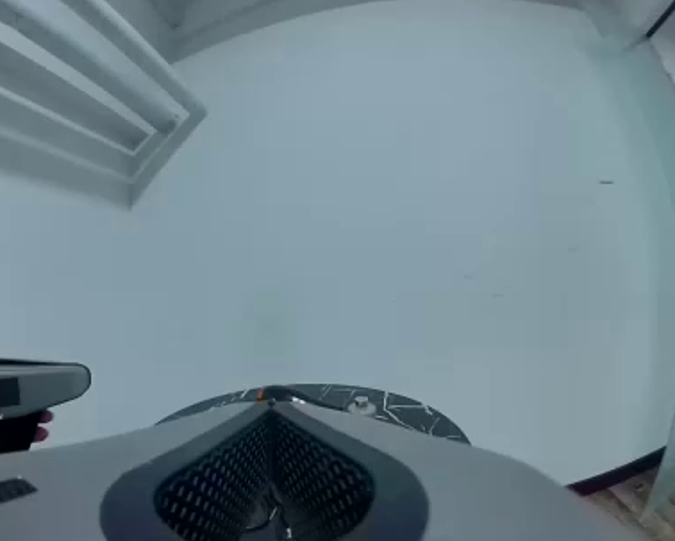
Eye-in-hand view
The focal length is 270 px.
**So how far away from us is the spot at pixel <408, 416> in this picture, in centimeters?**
66 centimetres.

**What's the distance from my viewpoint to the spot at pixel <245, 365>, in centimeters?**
98 centimetres.

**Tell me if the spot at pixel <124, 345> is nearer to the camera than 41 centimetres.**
No.

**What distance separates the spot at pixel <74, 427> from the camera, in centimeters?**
62 centimetres.

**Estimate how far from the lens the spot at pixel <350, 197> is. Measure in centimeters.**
102 centimetres.

